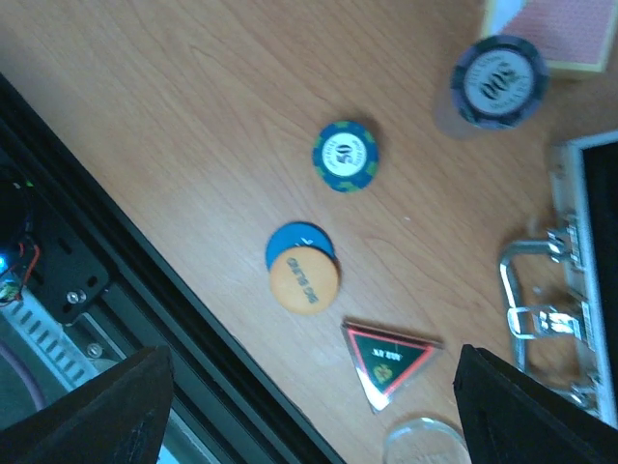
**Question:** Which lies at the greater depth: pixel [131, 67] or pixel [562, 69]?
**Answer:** pixel [131, 67]

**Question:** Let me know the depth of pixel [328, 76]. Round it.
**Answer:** roughly 0.24 m

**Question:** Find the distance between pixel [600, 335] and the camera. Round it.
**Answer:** roughly 0.21 m

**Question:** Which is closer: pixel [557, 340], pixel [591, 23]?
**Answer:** pixel [591, 23]

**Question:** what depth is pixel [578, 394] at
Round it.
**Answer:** roughly 0.22 m

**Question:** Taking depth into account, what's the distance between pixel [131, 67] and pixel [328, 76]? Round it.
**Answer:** roughly 0.14 m

